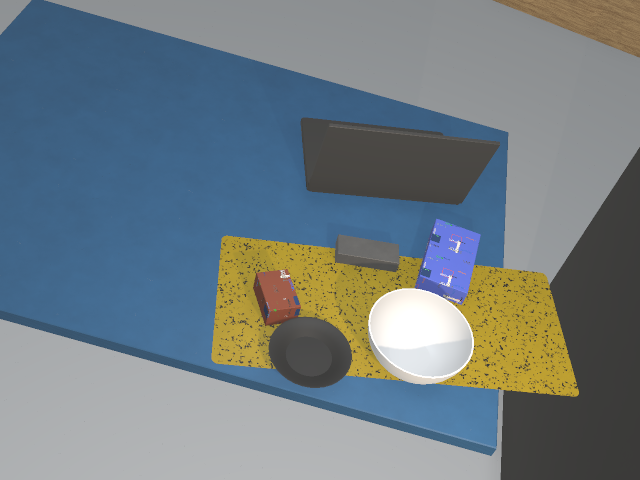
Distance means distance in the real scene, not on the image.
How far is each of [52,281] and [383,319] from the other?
590mm

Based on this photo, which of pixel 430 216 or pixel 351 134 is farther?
pixel 430 216

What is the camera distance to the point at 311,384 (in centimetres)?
131.9

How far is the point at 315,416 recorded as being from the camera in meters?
2.266

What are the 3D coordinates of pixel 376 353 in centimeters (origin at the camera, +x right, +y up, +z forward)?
(9.6, -19.2, 133.2)

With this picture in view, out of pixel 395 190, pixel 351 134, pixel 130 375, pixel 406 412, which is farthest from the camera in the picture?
pixel 130 375

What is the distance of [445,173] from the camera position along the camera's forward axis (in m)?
1.615

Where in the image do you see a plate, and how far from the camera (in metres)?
[310, 352], 1.378 metres

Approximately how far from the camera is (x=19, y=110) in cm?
164.8

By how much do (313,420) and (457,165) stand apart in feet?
3.240

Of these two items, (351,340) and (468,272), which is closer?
(351,340)

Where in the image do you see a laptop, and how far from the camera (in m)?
(391, 161), 1.573 m

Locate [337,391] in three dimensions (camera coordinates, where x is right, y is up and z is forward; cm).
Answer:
(3.0, -25.8, 134.1)

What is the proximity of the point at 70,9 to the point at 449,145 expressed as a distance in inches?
40.05

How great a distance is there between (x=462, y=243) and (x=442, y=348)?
0.258 metres

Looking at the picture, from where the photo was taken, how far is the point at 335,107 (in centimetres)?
186.8

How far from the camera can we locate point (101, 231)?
1.473 metres

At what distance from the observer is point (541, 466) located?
1.964 meters

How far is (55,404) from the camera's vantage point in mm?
2132
